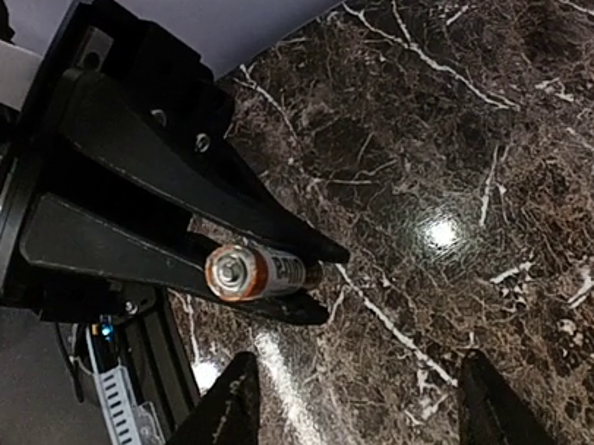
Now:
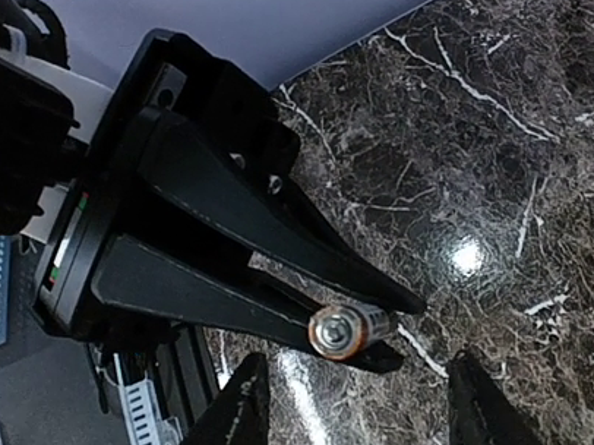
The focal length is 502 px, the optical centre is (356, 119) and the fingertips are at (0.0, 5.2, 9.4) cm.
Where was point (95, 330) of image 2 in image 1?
[29, 294]
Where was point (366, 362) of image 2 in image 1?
[283, 312]
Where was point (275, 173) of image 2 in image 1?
[203, 131]
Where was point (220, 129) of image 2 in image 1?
[147, 90]
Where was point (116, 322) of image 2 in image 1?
[50, 287]
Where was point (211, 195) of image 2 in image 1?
[128, 149]
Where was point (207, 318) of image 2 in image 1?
[128, 273]
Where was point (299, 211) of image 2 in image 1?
[223, 166]
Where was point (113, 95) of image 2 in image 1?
[42, 61]
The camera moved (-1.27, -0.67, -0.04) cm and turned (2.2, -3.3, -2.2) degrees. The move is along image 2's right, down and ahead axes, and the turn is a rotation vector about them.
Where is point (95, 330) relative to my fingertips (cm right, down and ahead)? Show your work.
Same point in image 1: (29, 294)
Lens distortion: too large to triangulate
Estimated depth ≈ 12.5 cm
Right of the camera ≈ -7.7 cm
Down from the camera ≈ 6.2 cm
From the fingertips = (right, down, depth) − fingertips = (-7.7, 6.2, 12.5) − (0.0, 5.2, 9.4) = (-7.7, 1.0, 3.1) cm
Would the fingertips close on that exact spot? no
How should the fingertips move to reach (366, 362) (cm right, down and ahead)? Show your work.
Same point in image 1: (283, 312)
Lens distortion: too large to triangulate
Estimated depth ≈ 10.6 cm
Right of the camera ≈ 0.2 cm
Down from the camera ≈ 5.6 cm
From the fingertips = (right, down, depth) − fingertips = (0.2, 5.6, 10.6) − (0.0, 5.2, 9.4) = (0.2, 0.4, 1.2) cm
Would the fingertips close on that exact spot? maybe
